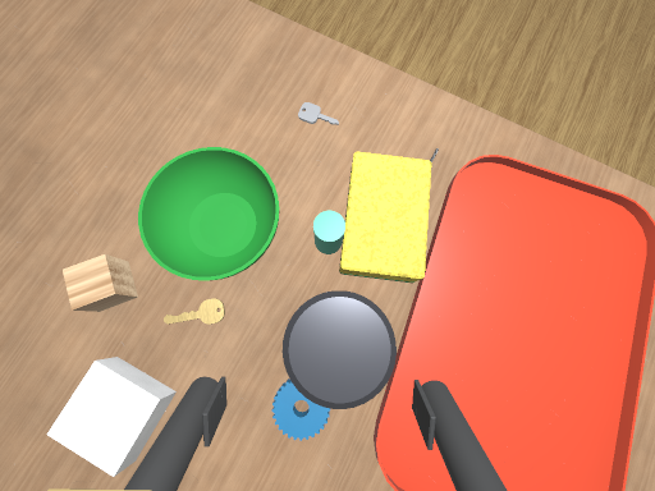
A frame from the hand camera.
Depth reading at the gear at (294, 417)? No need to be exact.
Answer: Approx. 283 millimetres
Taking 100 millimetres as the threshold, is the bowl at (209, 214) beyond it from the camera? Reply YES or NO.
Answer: YES
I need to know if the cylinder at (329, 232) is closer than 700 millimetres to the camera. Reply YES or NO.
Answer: YES
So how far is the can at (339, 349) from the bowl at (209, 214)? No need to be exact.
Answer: Approx. 206 millimetres
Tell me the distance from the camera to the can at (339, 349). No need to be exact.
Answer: Approx. 195 millimetres
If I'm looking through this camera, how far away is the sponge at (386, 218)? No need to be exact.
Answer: Approx. 305 millimetres
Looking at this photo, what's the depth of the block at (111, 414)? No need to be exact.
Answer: Approx. 269 millimetres
